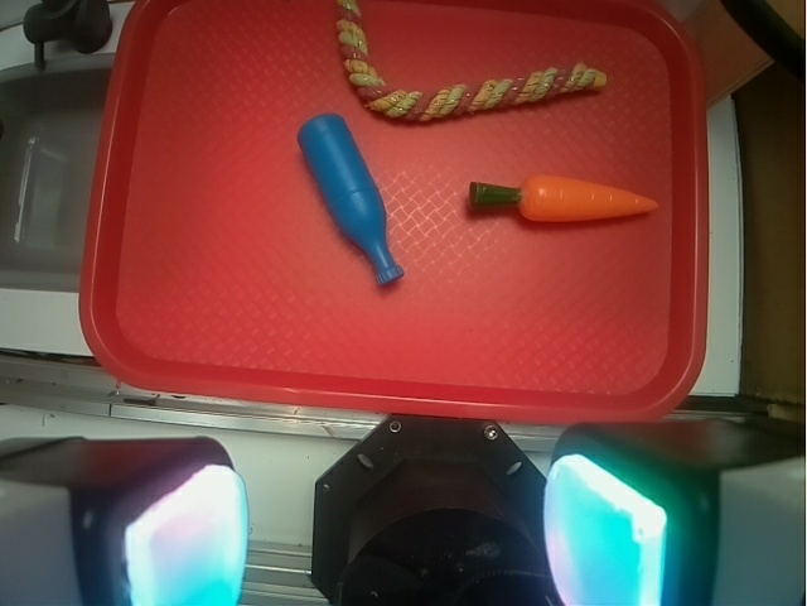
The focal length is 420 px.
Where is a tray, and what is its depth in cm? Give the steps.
Location: (225, 289)
Opposite edges: (91, 211), (706, 211)
Size in the image = 706 − 91 = 615 px
Actual size ≈ 41.7 cm
Distance from the camera = focal length × actual size ÷ size in the image = 420 × 41.7 ÷ 615 = 28.5 cm
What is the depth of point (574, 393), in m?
0.269
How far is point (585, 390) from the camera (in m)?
0.270
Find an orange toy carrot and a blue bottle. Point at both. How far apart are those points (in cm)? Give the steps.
Orange toy carrot: at (545, 198), depth ≈ 25.9 cm
Blue bottle: at (325, 142), depth ≈ 24.8 cm
Offset in the image plane ≈ 14.0 cm
Depth offset = 25.9 − 24.8 = 1.1 cm
Distance = √(offset in the image plane² + depth offset²) = √(14.0² + 1.1²) = 14.0 cm
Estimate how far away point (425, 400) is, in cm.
26.0
